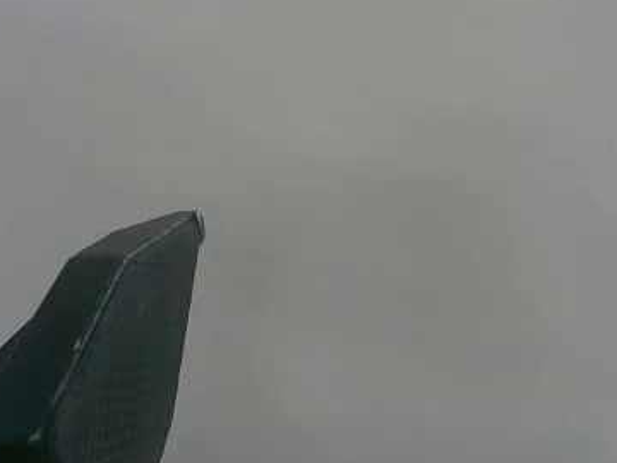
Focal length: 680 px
How far does the camera sit from the spot at pixel column 107, row 408?
A) 2.7 inches B) 5.8 inches
A) 2.7 inches

From this vantage point, how far off is the spot at pixel column 127, row 379?
A) 6.2 inches B) 2.9 inches
B) 2.9 inches

Estimate the camera's range to the spot at pixel column 69, row 266.
A) 3.0 inches B) 1.4 inches
A) 3.0 inches

Could you estimate how far the spot at pixel column 107, row 434 is from the camera?
A) 1.5 inches B) 4.6 inches C) 8.0 inches D) 2.7 inches
D) 2.7 inches

The spot at pixel column 151, row 412 — depth?
A) 1.7 inches B) 3.1 inches
B) 3.1 inches

Let me check the distance from the spot at pixel column 107, row 408 to the spot at pixel column 146, row 270.
0.7 inches

the depth at the spot at pixel column 148, row 318?
A) 0.7 inches B) 6.5 inches C) 3.1 inches D) 1.5 inches
C) 3.1 inches

Looking at this photo, what's the depth of the spot at pixel column 146, row 270?
A) 3.2 inches B) 4.7 inches
A) 3.2 inches

